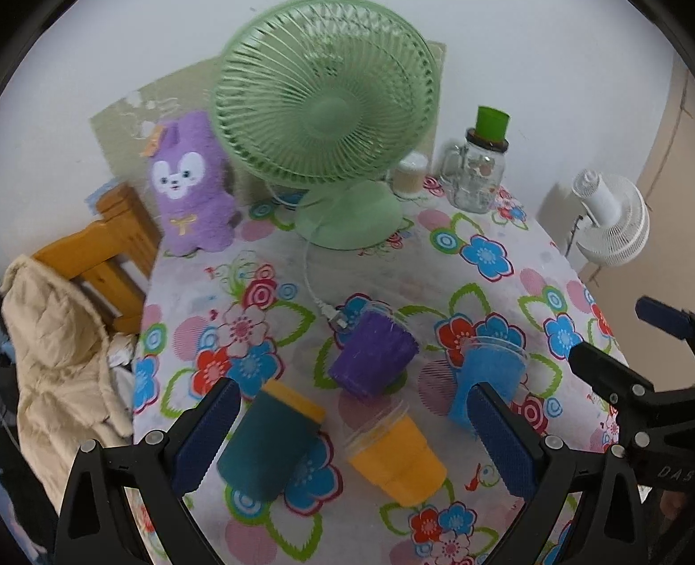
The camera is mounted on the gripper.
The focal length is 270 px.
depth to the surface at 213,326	0.325 metres
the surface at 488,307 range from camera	0.324 metres
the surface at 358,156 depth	0.250 metres
